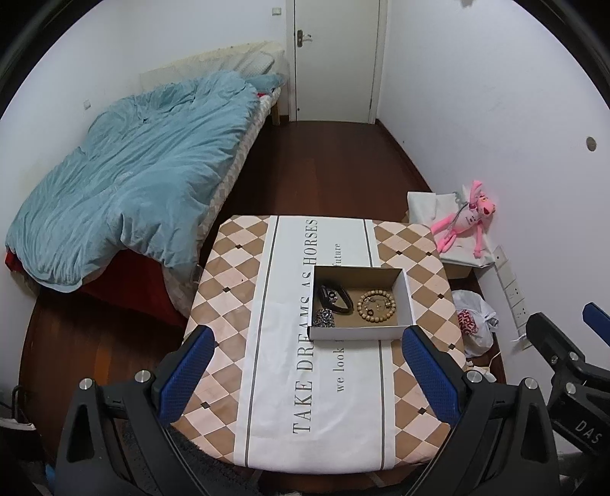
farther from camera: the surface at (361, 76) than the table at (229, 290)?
yes
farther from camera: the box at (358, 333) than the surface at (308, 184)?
no
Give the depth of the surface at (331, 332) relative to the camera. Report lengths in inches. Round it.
15 in
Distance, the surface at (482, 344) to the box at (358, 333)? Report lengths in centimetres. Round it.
70 cm
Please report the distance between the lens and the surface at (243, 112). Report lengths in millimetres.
908 mm
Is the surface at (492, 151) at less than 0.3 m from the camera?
no
